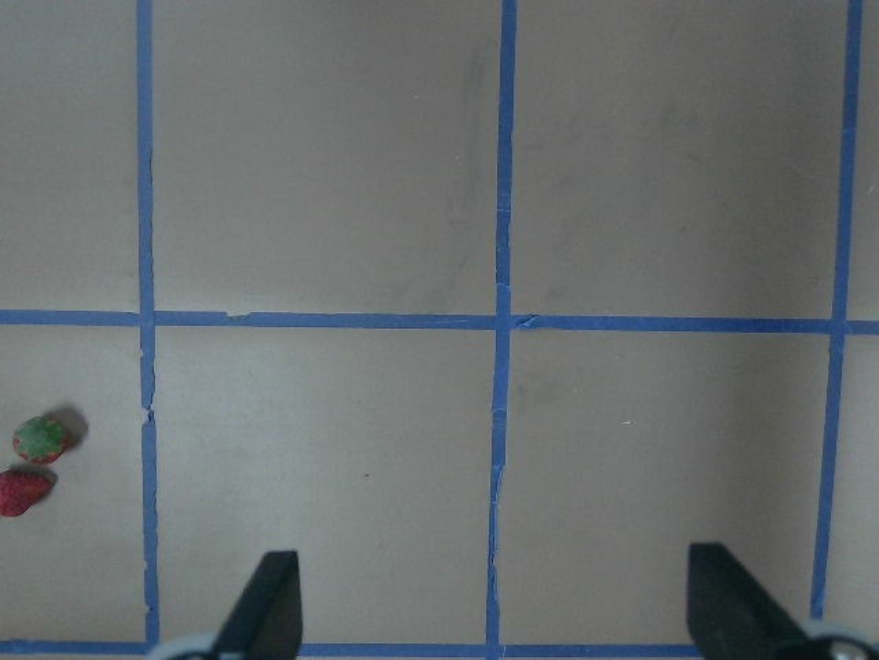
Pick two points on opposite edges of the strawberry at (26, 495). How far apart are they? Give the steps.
Actual span: about 2.4 cm
Endpoints: (26, 473), (26, 509)
Span in the image = 509 - 473 = 36 px
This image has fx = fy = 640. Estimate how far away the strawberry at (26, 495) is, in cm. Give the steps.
Depth = focal length * actual span / span in the image = 640 * 2.4 / 36 = 42.7 cm
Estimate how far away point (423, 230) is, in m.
0.434
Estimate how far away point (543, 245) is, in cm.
43.7
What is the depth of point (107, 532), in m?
0.447
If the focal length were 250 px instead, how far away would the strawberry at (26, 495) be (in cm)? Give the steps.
Depth = focal length * actual span / span in the image = 250 * 2.4 / 36 = 16.7 cm
